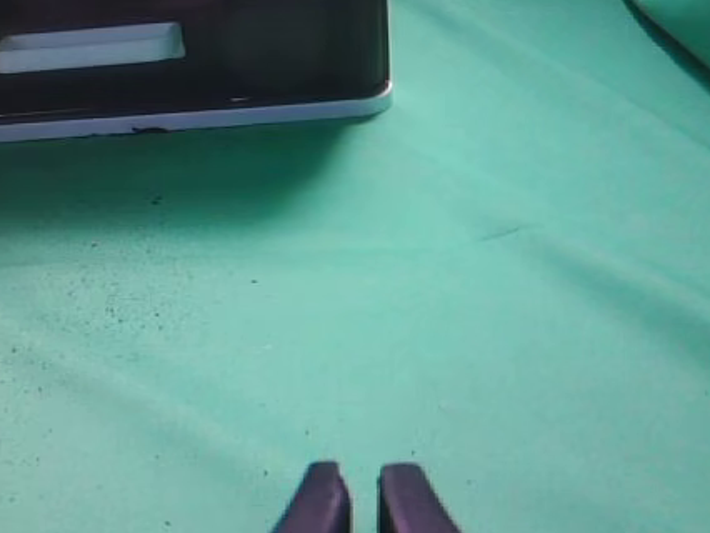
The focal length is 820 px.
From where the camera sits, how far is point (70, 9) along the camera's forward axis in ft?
1.48

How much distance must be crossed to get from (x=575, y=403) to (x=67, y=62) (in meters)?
0.33

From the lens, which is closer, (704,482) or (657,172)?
(704,482)

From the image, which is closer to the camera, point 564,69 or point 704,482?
point 704,482

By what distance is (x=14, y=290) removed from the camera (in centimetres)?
38.3

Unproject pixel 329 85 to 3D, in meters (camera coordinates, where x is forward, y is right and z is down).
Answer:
(0.486, -0.015, -0.107)

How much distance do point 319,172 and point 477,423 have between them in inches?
7.82

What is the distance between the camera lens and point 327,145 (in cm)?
47.6

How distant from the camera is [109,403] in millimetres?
320

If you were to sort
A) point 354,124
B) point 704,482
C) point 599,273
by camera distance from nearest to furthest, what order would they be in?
point 704,482
point 599,273
point 354,124

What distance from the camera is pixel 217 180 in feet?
1.49

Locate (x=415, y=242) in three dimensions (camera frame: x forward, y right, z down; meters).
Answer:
(0.394, 0.029, -0.012)

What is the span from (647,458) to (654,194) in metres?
0.17

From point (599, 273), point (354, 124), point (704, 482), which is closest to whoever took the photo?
point (704, 482)

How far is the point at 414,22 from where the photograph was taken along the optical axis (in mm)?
618

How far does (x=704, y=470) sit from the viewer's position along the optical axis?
277 mm

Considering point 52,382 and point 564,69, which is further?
point 564,69

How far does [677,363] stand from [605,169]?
0.486 ft

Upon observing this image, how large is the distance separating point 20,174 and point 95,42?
88 mm

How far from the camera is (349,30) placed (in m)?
0.47

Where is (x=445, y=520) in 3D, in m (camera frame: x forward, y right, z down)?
(0.096, 0.011, 0.030)

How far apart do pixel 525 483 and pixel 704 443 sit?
0.07m

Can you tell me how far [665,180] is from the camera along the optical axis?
0.42 meters
